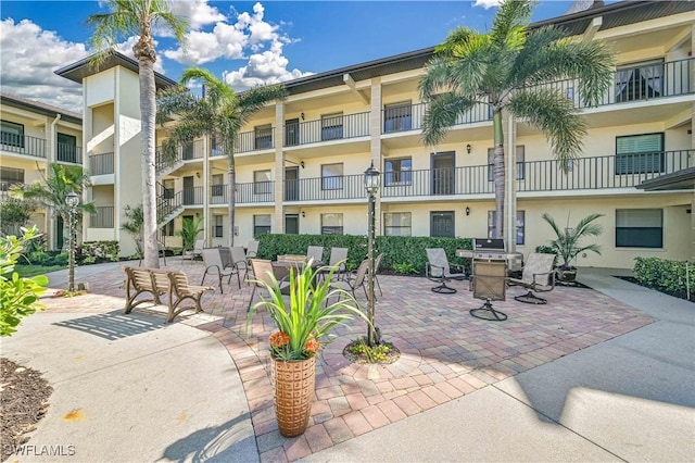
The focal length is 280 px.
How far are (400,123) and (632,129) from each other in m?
9.21

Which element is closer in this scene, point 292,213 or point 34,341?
point 34,341

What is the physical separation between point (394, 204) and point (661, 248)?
10.6m

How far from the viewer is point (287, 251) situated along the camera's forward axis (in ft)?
43.8

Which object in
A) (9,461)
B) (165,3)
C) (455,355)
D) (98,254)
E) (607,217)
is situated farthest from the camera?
(98,254)

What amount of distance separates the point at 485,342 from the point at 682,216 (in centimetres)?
1260

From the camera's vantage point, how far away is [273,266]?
6.22 m

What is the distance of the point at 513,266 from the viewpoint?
8.80 meters

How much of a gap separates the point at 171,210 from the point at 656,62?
23969mm

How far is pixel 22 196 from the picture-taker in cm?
1236

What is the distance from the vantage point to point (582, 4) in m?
12.2

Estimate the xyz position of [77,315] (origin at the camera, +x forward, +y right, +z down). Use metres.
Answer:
(5.65, -5.47, 1.71)

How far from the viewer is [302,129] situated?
50.9ft

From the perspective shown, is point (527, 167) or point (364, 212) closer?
point (527, 167)

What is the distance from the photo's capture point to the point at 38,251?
45.1 feet

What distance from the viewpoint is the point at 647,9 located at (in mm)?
9062

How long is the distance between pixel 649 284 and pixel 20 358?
14064 millimetres

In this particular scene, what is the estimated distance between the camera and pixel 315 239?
12578 millimetres

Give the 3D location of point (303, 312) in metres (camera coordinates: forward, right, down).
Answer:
(2.55, -0.40, 0.74)

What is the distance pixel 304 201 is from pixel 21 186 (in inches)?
584

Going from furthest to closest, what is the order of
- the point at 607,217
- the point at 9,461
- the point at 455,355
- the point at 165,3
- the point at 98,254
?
the point at 98,254, the point at 607,217, the point at 165,3, the point at 455,355, the point at 9,461

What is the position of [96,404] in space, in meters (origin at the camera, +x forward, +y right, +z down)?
(2.80, -2.52, 1.74)

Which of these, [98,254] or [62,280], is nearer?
[62,280]
